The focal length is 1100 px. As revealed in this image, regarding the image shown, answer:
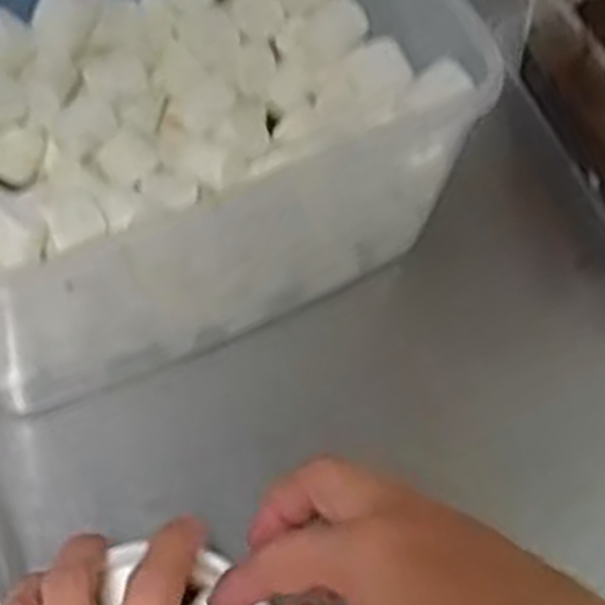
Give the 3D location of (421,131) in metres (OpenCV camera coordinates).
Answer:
(0.051, -0.073, 0.496)

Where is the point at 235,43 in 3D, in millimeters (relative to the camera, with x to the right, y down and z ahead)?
(-33, -125, 549)

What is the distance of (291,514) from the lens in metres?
0.405

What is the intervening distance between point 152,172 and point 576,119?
22.2 centimetres

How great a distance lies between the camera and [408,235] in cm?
54.9

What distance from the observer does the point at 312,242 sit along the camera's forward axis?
1.682ft

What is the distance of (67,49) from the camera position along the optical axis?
51.8 centimetres

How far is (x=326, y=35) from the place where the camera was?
54.9 centimetres

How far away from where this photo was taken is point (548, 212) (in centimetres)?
61.6

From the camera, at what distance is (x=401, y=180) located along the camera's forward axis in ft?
1.683

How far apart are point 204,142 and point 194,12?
63 mm

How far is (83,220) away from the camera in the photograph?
491mm

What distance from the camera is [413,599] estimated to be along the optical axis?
33.4cm

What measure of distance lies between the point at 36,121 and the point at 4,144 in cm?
1.8

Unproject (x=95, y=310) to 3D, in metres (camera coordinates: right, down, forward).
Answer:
(-0.089, 0.003, 0.469)

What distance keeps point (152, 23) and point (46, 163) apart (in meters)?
0.088

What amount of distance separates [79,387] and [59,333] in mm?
53
